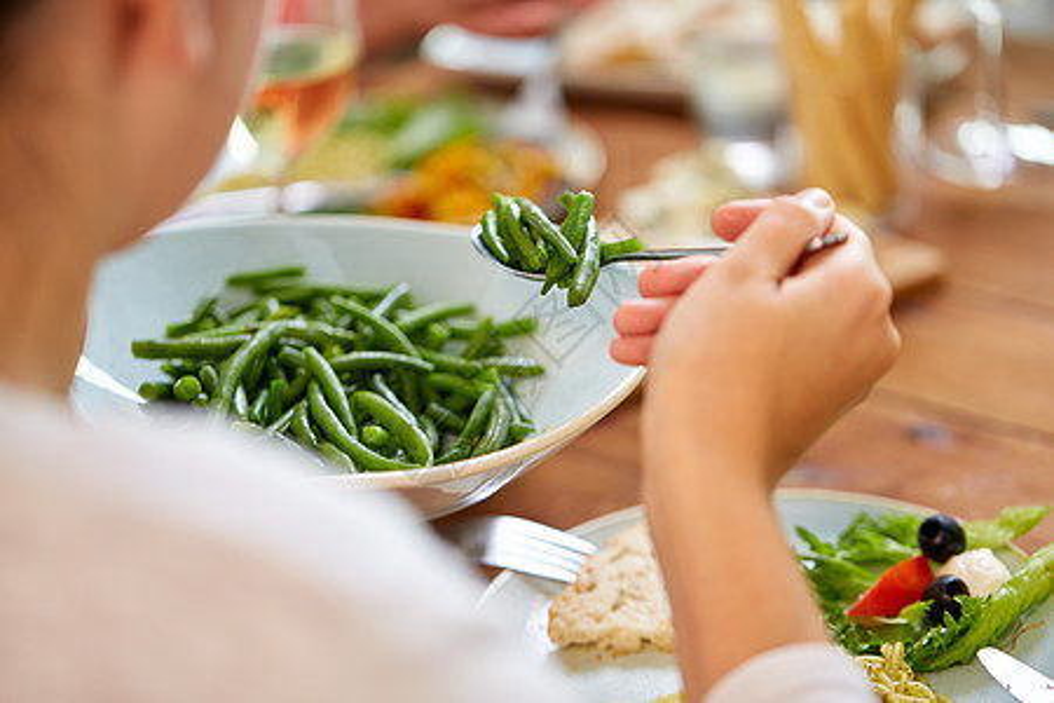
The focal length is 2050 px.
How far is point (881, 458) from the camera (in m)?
1.060
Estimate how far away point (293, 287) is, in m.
1.012
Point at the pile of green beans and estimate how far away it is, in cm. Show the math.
Location: (347, 369)
Endpoints: (137, 340), (516, 397)
Span in pixels = √((516 − 137)² + (397 − 340)²) = 383 px
Real span ≈ 17.5 cm
Distance from the camera = focal length × real span / span in pixels = 2050 × 17.5 / 383 = 93.7 cm
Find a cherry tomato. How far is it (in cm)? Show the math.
Location: (893, 589)
Endpoints: (851, 617), (928, 565)
Span in pixels = √((928 − 851)² + (617 − 565)²) = 93 px
Real span ≈ 4.0 cm
Distance from the camera = focal length × real span / span in pixels = 2050 × 4.0 / 93 = 88.2 cm
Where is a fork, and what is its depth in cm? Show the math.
Location: (518, 547)
Endpoints: (439, 528), (584, 558)
Span in pixels = √((584 − 439)² + (558 − 528)²) = 148 px
Real span ≈ 6.7 cm
Distance from the camera = focal length × real span / span in pixels = 2050 × 6.7 / 148 = 92.8 cm
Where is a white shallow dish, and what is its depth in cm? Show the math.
Location: (366, 263)
Endpoints: (94, 282), (642, 371)
Span in pixels = √((642 − 94)² + (371 − 282)²) = 555 px
Real span ≈ 27.0 cm
Distance from the camera = focal length × real span / span in pixels = 2050 × 27.0 / 555 = 99.7 cm
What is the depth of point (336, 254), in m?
1.041
